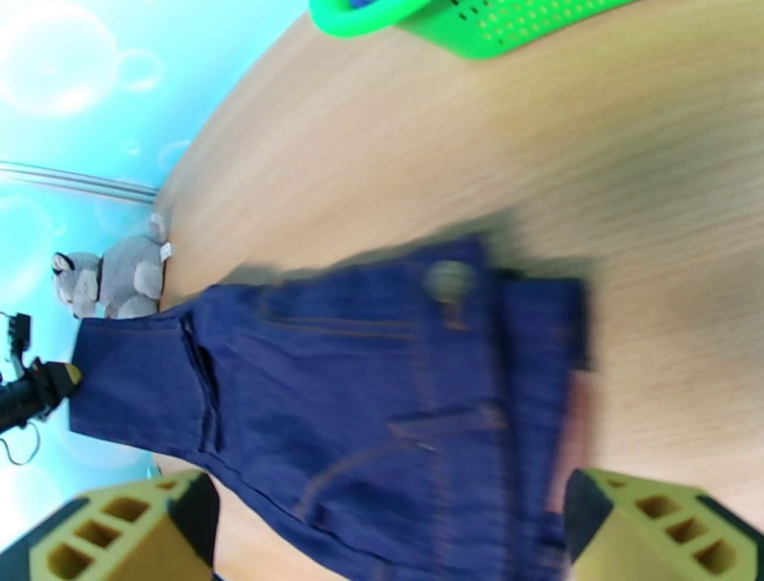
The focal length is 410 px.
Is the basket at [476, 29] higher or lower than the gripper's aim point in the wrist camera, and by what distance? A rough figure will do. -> up: 5 in
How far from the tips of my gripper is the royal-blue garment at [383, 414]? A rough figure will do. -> approx. 6 in
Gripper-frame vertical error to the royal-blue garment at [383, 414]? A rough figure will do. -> down: 3 in
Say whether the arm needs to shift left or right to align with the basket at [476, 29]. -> right
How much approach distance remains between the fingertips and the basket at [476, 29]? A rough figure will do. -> approx. 6 in
